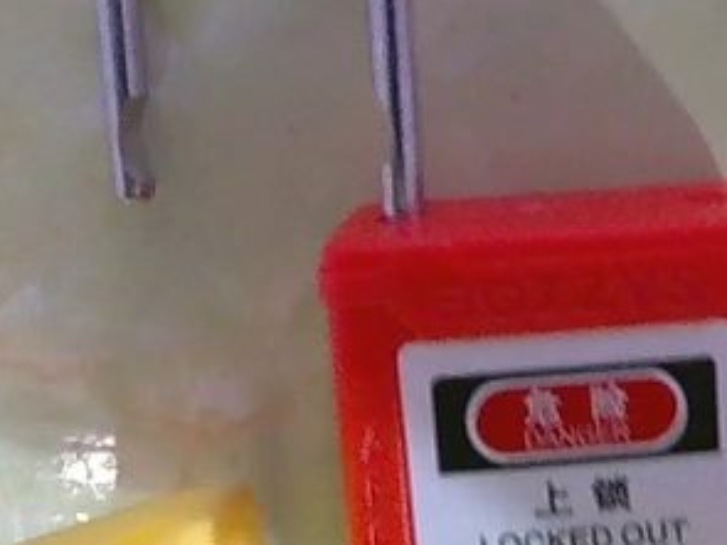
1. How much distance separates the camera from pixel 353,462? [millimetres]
82
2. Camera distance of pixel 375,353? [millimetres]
79
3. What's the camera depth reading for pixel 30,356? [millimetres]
104
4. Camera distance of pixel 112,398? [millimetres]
104
